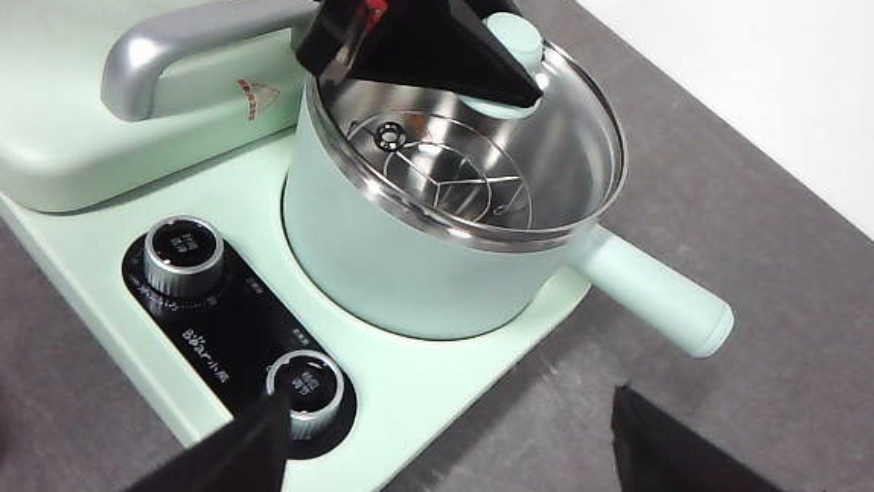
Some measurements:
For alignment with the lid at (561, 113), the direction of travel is right.
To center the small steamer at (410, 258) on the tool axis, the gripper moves 2 cm to the left and 4 cm down.
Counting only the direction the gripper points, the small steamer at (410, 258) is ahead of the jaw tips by 17 cm.
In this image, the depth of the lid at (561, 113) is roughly 36 cm.
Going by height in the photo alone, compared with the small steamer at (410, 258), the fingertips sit lower.
